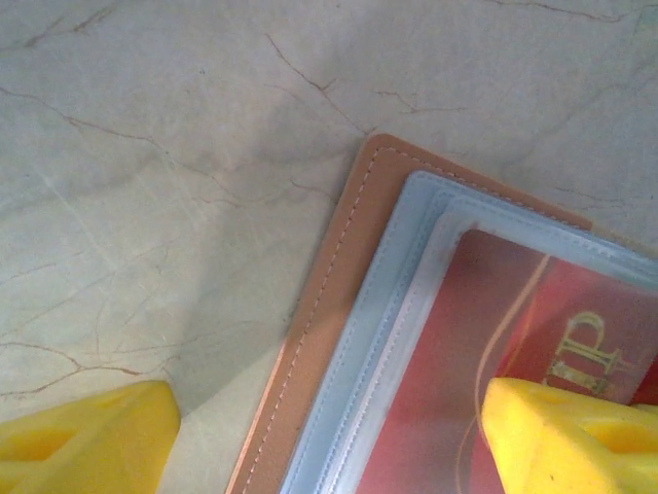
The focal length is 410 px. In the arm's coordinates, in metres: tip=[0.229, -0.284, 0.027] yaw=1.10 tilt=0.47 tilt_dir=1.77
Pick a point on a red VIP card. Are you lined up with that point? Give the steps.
Red VIP card: at (517, 313)
Going straight down, the gripper lands at: (316, 387)
Offset right in the image ≈ 0.044 m
Offset up in the image ≈ 0.019 m
Image right, in the arm's axes = (cos(yaw), sin(yaw)) = (cos(1.10), sin(1.10)) = (0.454, 0.891)
Image up, in the arm's axes = (-sin(yaw), cos(yaw)) = (-0.891, 0.454)
Move = offset right × image right + offset up × image up = 0.044 × (0.454, 0.891) + 0.019 × (-0.891, 0.454) = (0.003, 0.048) m
Goal = tip + move = (0.229, -0.284) + (0.003, 0.048) = (0.232, -0.236) m
Length of the move = √(0.003² + 0.048²) = 0.048 m
Lined up (within 0.02 m)? 0.048 ≥ 0.02, so no
